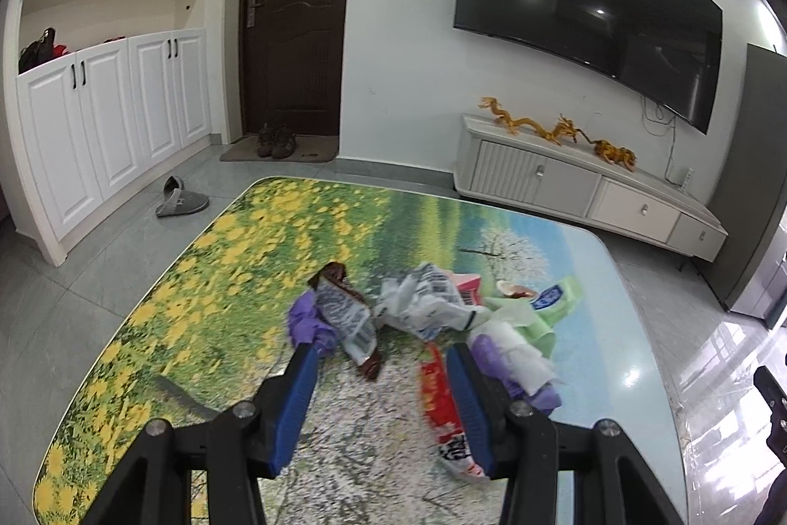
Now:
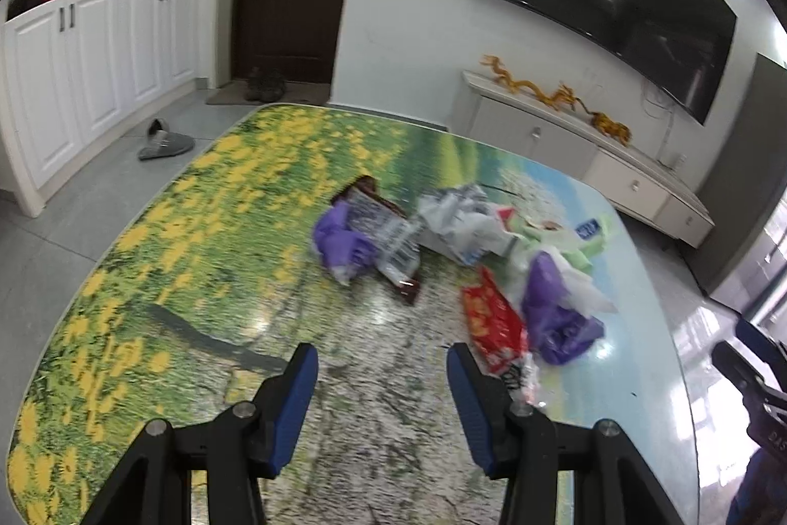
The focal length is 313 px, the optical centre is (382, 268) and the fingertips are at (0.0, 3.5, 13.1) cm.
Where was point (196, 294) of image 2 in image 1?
[193, 368]
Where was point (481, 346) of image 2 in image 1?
[430, 419]
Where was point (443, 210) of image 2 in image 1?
[399, 294]
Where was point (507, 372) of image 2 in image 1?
[452, 443]
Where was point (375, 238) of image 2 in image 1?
[340, 321]
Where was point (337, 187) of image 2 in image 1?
[317, 267]
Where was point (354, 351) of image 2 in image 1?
[319, 422]
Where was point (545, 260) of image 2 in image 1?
[487, 342]
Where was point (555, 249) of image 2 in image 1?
[506, 325]
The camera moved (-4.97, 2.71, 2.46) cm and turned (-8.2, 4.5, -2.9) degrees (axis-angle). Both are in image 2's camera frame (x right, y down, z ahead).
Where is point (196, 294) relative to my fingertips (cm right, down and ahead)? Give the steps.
Match in image 1: (193, 368)
Lens distortion: too large to triangulate
Depth by eye ≈ 18.9 cm
Right of the camera ≈ -13.0 cm
Down from the camera ≈ 1.8 cm
From the fingertips = (right, down, depth) − fingertips = (-13.0, 1.8, 18.9) − (0.0, 3.5, 13.1) = (-13.0, -1.7, 5.8) cm
Is that point where the fingertips would close? no
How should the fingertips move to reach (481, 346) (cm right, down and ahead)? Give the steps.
Match in image 1: (430, 419)
Lens distortion: small
With the camera's turn undone = (430, 419) rotated by (8.2, -4.5, 2.9) degrees = (397, 368)
Shift in x = 397 − 481 = -84 px
Pixels from centre = 397 − 382 = 15 px
Depth = (focal length × move right − pixels from centre × move ahead) / shift = (313 × (-4.97) − 15 × 2.46) / (-84) = (-1555.61 − 36.9) / (-84) = -1592.51 / (-84) = 19.0 cm
Right of the camera ≈ 6.4 cm
Down from the camera ≈ 5.0 cm
From the fingertips = (right, down, depth) − fingertips = (6.4, 5.0, 19.0) − (0.0, 3.5, 13.1) = (6.4, 1.5, 5.9) cm
Is that point where the fingertips would close? no
